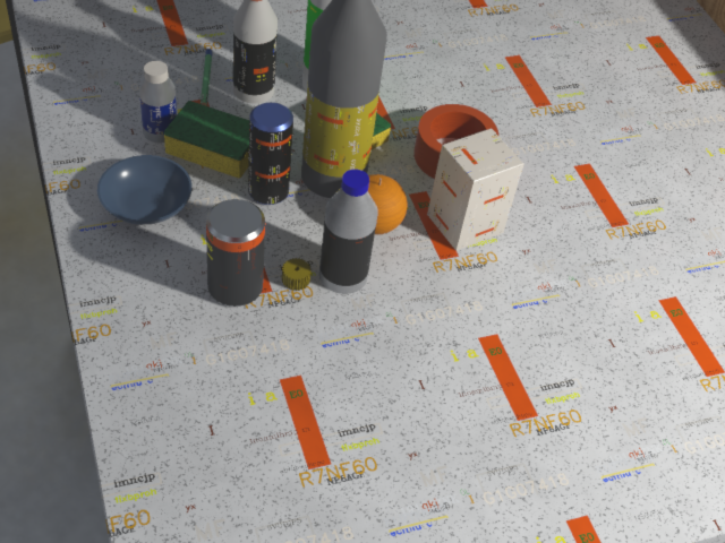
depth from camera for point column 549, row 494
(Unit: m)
1.10

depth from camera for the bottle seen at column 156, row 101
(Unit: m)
1.33

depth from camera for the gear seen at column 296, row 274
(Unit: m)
1.23

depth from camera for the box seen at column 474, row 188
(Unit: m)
1.22

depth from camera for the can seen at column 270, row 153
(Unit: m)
1.25

